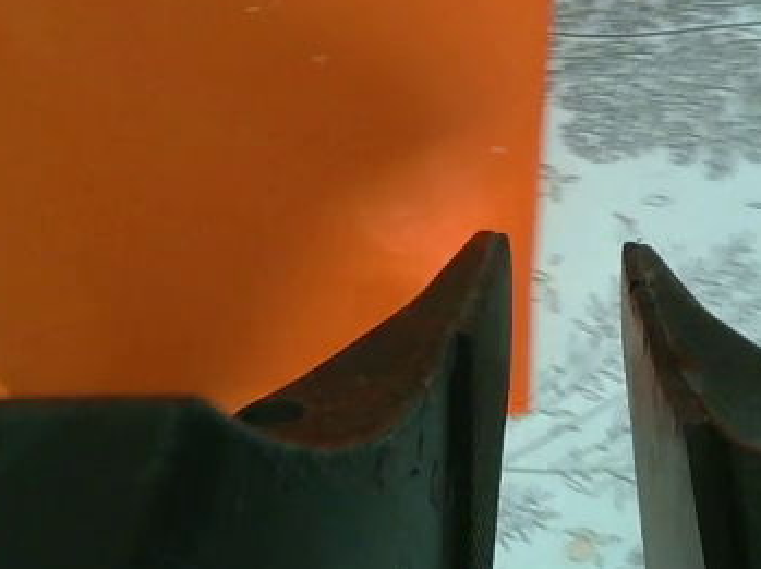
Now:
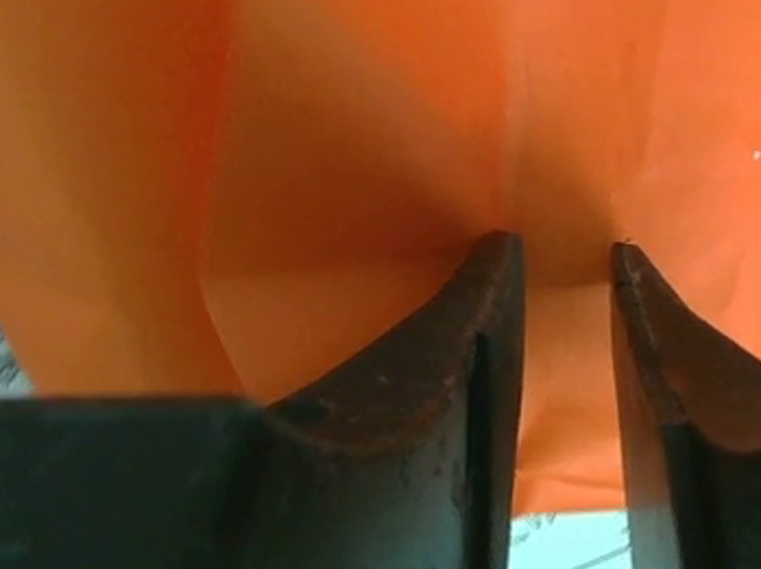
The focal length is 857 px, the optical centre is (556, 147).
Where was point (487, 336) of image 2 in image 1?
on the gripper
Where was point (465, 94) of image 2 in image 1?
[184, 185]
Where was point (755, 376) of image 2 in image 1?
on the gripper
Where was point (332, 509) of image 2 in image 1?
on the gripper
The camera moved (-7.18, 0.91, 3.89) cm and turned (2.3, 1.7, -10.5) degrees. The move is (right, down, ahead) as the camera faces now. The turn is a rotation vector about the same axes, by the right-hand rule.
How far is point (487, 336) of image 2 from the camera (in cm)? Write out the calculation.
Same point in image 1: it moves with the camera, so can't triangulate
Depth by eye: about 9.7 cm
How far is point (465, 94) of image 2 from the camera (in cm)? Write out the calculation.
Same point in image 1: (184, 185)
Lens distortion: small
With the camera's turn undone = (184, 185) rotated by (-2.3, -1.7, 10.5) degrees = (149, 148)
Shift in x = 149 - 465 = -316 px
Pixels from centre = 149 - 556 = -407 px
Depth = (focal length * move right - pixels from centre * move ahead) / shift = (857 * (-7.18) - (-407) * 3.89) / (-316) = (-6153.26 - (-1583.23)) / (-316) = -4570.03 / (-316) = 14.5 cm
